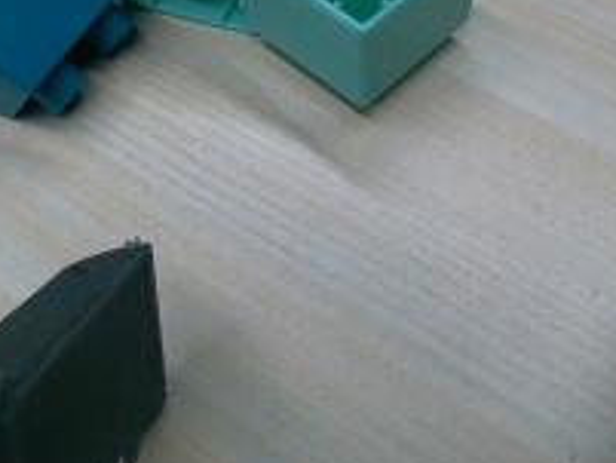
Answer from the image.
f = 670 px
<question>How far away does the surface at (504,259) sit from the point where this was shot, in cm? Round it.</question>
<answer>11 cm</answer>
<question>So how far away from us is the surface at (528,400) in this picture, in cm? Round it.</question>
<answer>10 cm</answer>
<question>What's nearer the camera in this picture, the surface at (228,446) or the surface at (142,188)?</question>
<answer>The surface at (228,446)</answer>
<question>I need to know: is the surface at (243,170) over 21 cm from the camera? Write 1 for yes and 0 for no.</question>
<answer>0</answer>
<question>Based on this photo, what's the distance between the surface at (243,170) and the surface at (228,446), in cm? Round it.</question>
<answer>5 cm</answer>
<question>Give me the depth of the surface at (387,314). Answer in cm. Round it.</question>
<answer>11 cm</answer>
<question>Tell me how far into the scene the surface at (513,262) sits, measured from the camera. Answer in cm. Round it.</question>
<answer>11 cm</answer>
